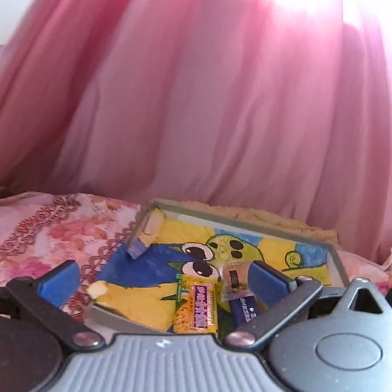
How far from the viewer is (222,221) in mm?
472

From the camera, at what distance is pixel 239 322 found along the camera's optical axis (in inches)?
10.94

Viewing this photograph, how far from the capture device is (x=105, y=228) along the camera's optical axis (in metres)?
0.41

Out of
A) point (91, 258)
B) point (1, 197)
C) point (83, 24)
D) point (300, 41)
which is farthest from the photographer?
point (1, 197)

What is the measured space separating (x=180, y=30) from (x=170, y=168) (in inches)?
12.60

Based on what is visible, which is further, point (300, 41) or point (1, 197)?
point (1, 197)

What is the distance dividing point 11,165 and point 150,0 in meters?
0.46

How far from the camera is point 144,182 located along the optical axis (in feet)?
2.02

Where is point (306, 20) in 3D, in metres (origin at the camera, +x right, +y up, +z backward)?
(0.238, 0.354, -0.416)

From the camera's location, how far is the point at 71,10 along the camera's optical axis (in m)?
0.34

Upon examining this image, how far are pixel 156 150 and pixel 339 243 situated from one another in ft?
1.72

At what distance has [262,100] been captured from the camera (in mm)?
510

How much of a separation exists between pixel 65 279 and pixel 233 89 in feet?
1.73

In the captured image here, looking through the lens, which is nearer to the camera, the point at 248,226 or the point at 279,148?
the point at 248,226

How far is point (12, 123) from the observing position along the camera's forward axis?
40.1 centimetres

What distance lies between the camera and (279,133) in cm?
53.8

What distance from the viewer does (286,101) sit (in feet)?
1.65

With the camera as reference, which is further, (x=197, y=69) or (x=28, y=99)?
(x=197, y=69)

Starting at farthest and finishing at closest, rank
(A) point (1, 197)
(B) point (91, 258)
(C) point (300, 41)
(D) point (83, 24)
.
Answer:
1. (A) point (1, 197)
2. (C) point (300, 41)
3. (D) point (83, 24)
4. (B) point (91, 258)

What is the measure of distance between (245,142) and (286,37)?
0.25 metres

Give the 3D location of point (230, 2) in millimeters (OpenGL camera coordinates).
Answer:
(93, 438, -478)

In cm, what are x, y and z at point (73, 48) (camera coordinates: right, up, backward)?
(-23.0, 29.1, -41.3)

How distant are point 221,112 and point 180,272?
0.36m
